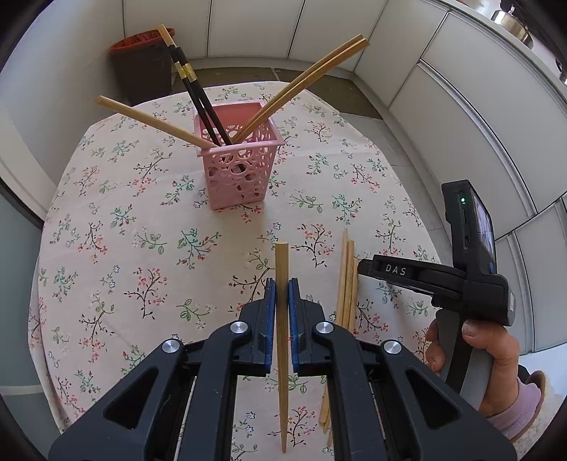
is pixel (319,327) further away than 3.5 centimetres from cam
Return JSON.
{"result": true}

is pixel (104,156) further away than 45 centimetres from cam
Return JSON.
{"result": false}

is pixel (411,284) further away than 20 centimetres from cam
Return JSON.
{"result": false}

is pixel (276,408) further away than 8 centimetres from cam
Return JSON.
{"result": true}

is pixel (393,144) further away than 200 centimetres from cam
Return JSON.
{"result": false}

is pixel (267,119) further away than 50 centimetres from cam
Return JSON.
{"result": false}

